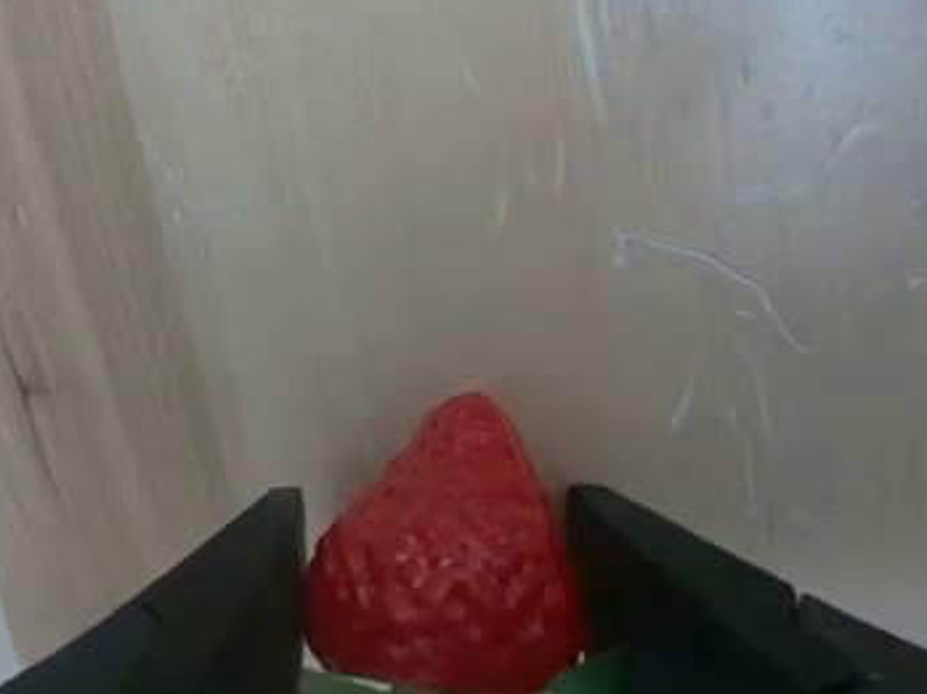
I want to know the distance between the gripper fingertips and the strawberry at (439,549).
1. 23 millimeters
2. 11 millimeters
1
